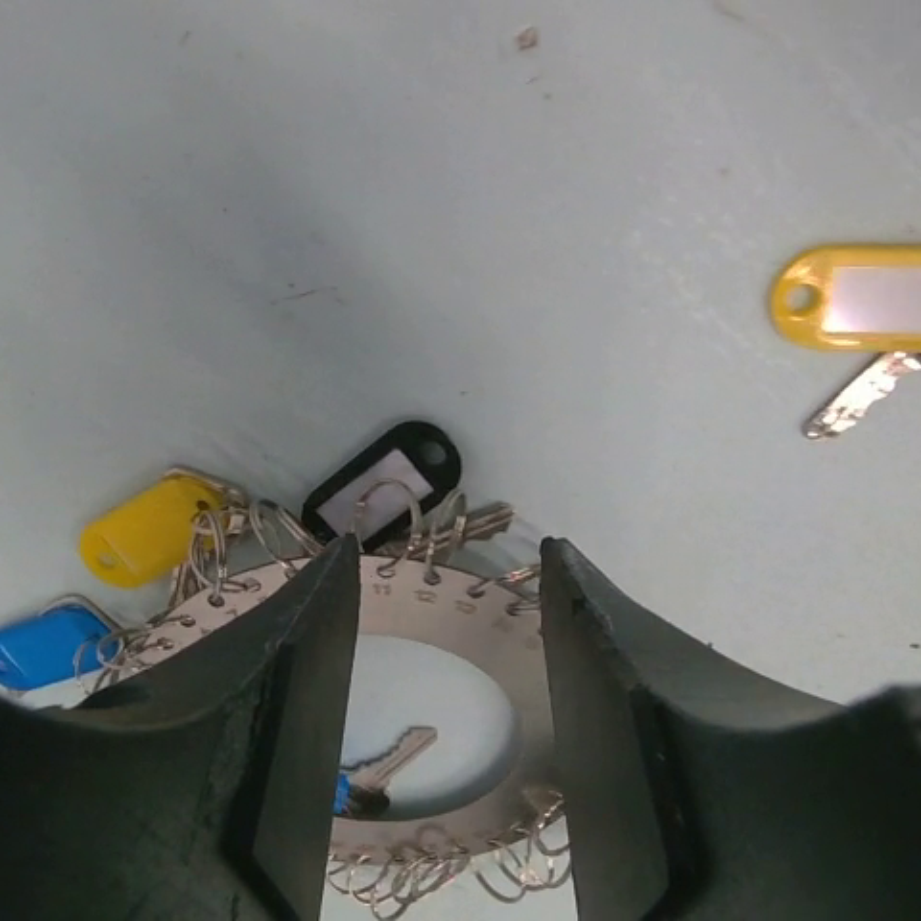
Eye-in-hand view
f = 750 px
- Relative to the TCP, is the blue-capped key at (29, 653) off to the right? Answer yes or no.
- no
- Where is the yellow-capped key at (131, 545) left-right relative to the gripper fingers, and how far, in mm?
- left: 87 mm
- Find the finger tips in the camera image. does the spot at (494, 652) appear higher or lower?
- lower
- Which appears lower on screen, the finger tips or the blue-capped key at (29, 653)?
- the blue-capped key at (29, 653)
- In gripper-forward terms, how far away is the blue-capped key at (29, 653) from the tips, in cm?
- roughly 1.9 cm
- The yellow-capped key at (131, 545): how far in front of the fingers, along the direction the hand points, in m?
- roughly 0.032 m
